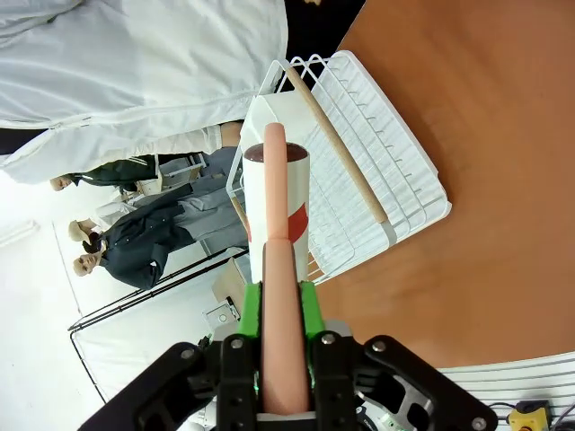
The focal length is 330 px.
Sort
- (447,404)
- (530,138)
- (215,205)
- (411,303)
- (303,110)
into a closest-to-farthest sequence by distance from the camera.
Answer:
1. (447,404)
2. (530,138)
3. (303,110)
4. (411,303)
5. (215,205)

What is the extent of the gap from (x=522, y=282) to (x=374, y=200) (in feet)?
0.833

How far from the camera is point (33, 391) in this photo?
299.0 cm

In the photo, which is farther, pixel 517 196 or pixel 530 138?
pixel 517 196

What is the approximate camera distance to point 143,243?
7.117 feet

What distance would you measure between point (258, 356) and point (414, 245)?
0.488m

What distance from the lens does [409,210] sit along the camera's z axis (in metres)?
0.509

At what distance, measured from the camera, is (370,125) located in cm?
49.1

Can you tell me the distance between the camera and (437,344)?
555 millimetres

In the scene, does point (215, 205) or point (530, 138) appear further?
point (215, 205)

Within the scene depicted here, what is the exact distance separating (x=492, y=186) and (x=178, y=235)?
7.270 ft

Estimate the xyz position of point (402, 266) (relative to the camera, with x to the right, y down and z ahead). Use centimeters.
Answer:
(21.3, 8.4, 57.5)

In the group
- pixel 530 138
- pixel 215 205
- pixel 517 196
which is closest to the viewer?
pixel 530 138

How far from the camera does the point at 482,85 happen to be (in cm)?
33.3

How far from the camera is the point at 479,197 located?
1.303 ft

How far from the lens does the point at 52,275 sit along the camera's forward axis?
3868mm

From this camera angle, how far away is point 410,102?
0.437 meters

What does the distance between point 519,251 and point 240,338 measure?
421 millimetres

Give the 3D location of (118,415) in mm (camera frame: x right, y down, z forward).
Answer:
(-45, 51, 66)

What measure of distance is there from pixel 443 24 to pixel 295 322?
42.1cm

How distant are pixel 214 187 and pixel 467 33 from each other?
7.587 feet

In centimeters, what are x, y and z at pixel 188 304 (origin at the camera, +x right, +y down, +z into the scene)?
(-109.3, 91.7, 336.9)

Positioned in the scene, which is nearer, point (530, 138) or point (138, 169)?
point (530, 138)
